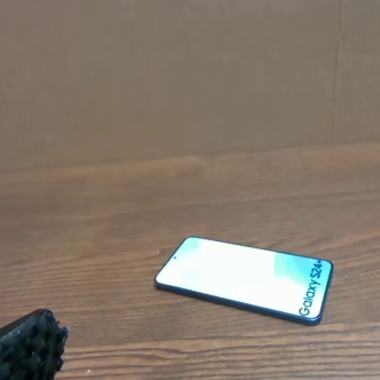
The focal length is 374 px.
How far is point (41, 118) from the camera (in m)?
0.588
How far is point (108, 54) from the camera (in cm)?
54.4
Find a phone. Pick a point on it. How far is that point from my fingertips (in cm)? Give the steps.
Where the fingertips would meet: pixel (237, 330), depth ≈ 9.5 cm
Phone: pixel (246, 279), depth ≈ 34.3 cm
Forward = object depth − fingertip depth = 34.3 − 9.5 = 24.8 cm
Right of the fingertips ≈ 0.6 cm
Down from the fingertips ≈ 4.1 cm
Straight-line distance = √(forward² + right² + down²) = √(24.8² + 0.6² + 4.1²) = 25.1 cm
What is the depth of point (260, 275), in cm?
34.7
